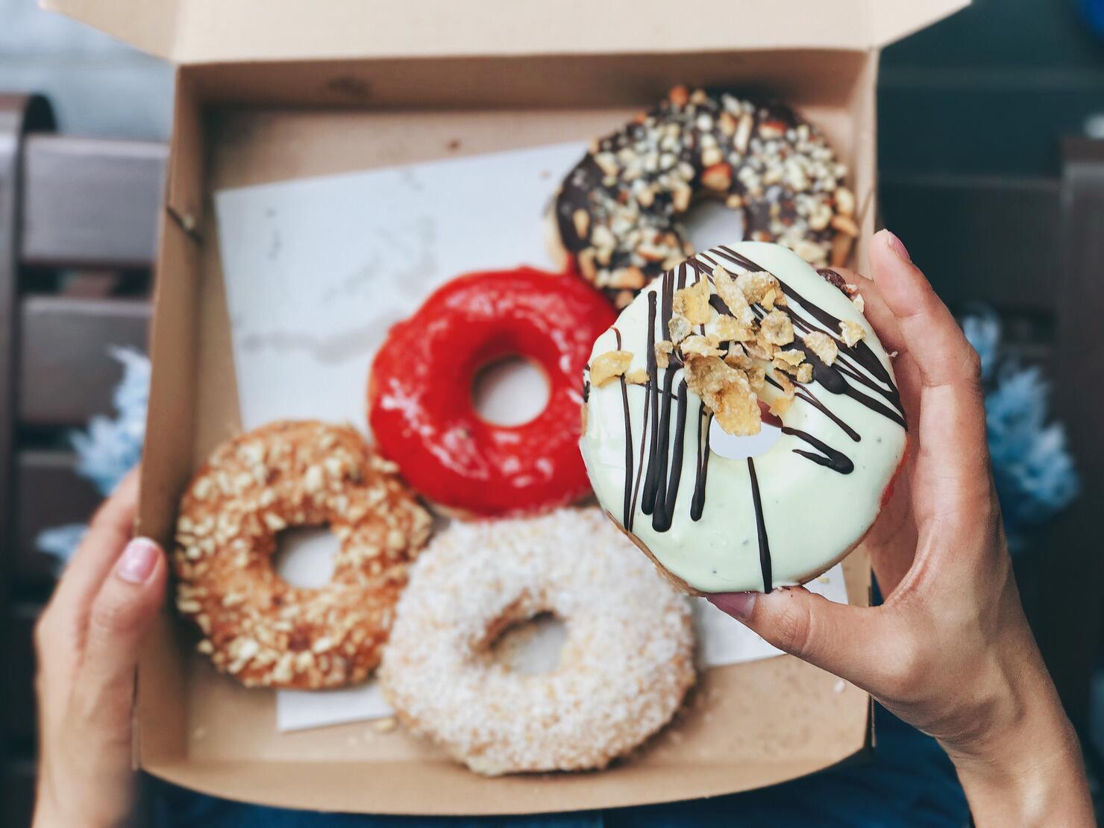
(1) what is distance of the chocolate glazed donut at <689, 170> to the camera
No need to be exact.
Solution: 42 centimeters
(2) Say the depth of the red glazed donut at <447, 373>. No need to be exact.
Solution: 43 centimeters
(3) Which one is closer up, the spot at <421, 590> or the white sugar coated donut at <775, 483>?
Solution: The white sugar coated donut at <775, 483>
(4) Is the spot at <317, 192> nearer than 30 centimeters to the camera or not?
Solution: No
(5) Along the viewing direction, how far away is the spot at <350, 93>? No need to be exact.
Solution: 44 centimeters
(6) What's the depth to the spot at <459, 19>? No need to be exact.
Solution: 41 centimeters
